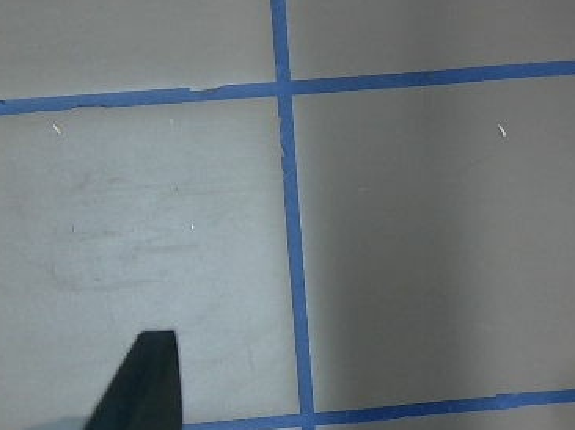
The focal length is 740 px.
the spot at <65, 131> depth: 50.4 cm.
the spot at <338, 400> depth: 53.2 cm.
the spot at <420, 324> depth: 52.1 cm.
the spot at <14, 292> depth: 52.4 cm.
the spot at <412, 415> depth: 53.3 cm.
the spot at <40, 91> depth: 50.0 cm.
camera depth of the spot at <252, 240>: 51.4 cm.
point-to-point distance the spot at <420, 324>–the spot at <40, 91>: 30.5 cm.
